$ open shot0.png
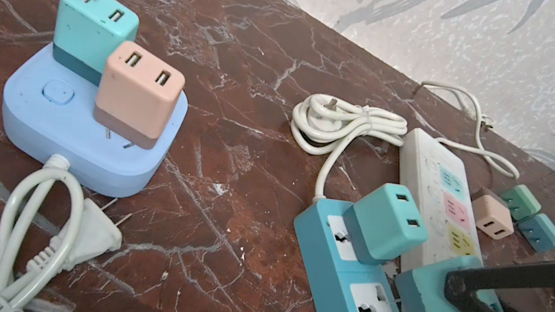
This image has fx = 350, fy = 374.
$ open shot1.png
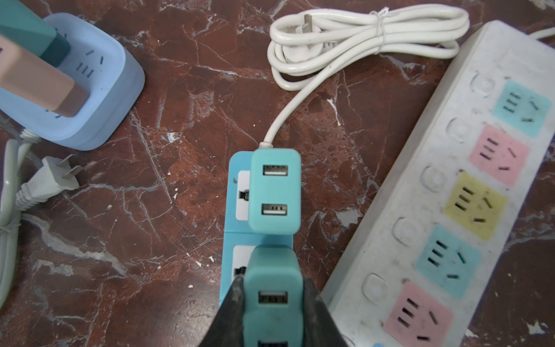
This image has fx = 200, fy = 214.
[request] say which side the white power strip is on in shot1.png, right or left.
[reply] right
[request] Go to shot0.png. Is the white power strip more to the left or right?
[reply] right
